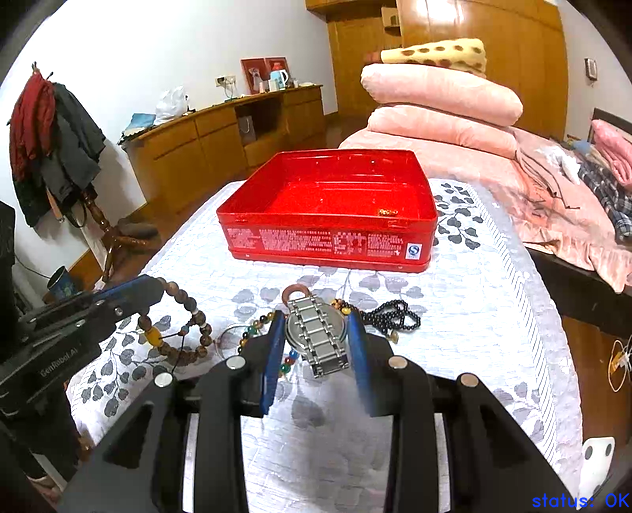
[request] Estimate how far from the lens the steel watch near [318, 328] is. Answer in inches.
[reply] 4.3
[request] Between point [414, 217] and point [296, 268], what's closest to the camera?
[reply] point [296, 268]
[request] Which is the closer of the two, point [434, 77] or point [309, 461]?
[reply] point [309, 461]
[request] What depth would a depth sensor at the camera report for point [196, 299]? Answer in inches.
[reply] 10.1
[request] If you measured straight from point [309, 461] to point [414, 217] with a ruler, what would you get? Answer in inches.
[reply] 12.7
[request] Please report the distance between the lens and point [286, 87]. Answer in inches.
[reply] 78.1
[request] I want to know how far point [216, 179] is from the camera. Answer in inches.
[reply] 64.6
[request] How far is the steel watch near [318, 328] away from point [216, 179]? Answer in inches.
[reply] 71.6
